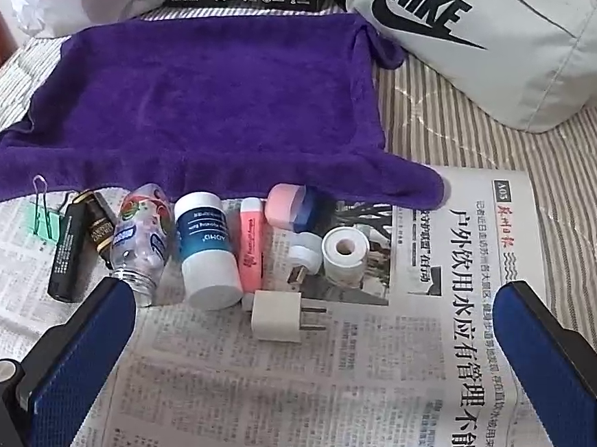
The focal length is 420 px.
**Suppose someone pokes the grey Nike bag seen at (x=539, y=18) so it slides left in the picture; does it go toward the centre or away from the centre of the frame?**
toward the centre

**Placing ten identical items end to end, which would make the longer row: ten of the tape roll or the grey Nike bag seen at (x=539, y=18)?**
the grey Nike bag

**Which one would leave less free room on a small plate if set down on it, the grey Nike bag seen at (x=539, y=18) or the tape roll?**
the grey Nike bag

